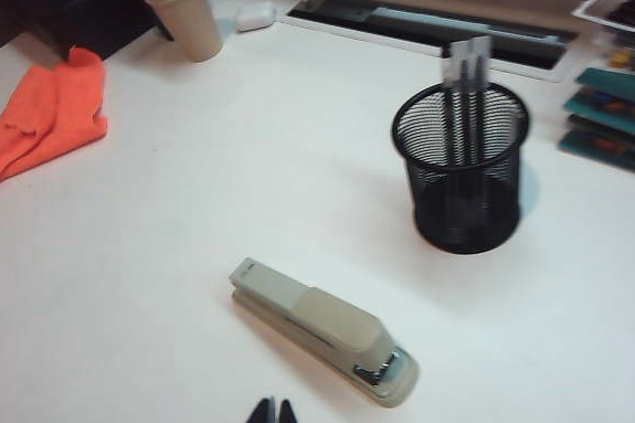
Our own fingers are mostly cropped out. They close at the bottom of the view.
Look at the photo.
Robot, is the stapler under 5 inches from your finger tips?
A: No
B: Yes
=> A: No
